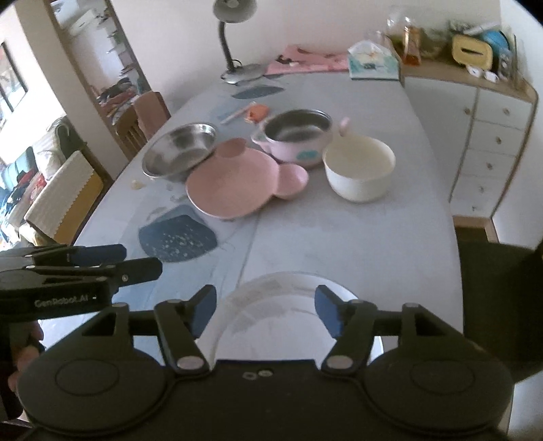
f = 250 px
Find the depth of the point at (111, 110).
286.3 cm
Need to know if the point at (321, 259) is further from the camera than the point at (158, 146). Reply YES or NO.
NO
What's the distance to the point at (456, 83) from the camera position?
54.3 cm
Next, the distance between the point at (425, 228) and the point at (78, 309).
39.8 cm
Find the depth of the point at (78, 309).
11.6 cm
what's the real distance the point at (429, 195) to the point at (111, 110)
395.3 cm
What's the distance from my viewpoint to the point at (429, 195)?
34.1 cm
